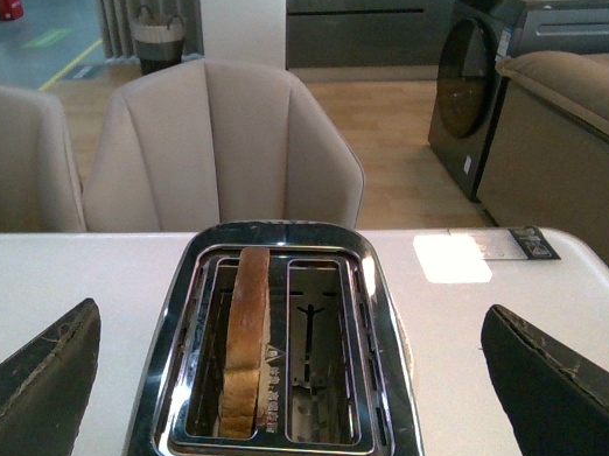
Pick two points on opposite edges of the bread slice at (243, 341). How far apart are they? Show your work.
Real size ≈ 2.0 cm
Edge pixels: (227, 339), (264, 344)
Size in the image = √((264 − 227)² + (344 − 339)²) = 37 px
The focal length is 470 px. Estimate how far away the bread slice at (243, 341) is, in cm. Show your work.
Depth = focal length × real size ÷ size in the image = 470 × 2.0 ÷ 37 = 25.4 cm
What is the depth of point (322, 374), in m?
0.416
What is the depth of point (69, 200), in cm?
74.9
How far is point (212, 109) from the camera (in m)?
0.869
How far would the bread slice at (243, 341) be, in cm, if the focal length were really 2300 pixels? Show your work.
Depth = focal length × real size ÷ size in the image = 2300 × 2.0 ÷ 37 = 124.3 cm
